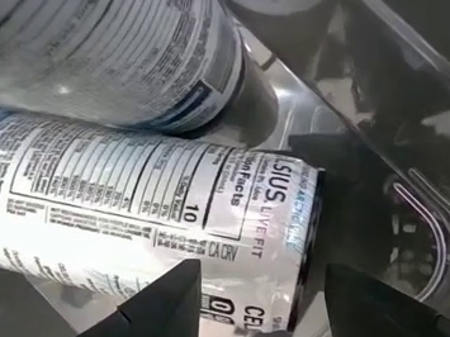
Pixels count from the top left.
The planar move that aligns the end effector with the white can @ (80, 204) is 0.052 m to the left and 0.017 m up.
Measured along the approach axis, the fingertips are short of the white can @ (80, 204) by 0.014 m.
